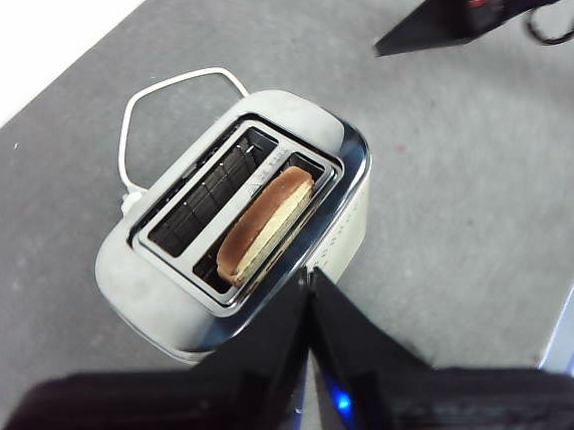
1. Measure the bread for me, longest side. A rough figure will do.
around 4 in
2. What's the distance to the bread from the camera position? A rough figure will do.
It's about 14 in away.
